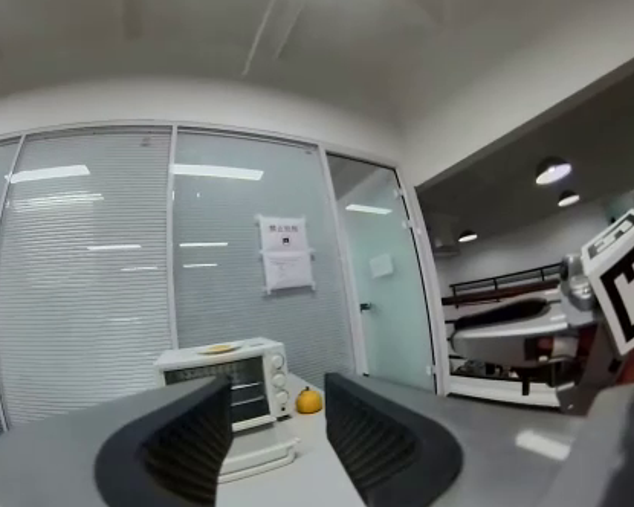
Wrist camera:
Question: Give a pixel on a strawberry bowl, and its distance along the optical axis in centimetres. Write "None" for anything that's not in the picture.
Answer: None

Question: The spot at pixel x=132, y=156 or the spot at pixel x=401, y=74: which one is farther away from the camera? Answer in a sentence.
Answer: Between the spot at pixel x=132, y=156 and the spot at pixel x=401, y=74, the more distant from the lens is the spot at pixel x=401, y=74.

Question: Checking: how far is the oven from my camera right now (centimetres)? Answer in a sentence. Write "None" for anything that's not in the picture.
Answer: Measured from the camera, the oven is 66 centimetres away.

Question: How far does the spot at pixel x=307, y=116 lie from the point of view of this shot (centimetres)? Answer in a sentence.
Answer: Measured from the camera, the spot at pixel x=307, y=116 is 179 centimetres away.

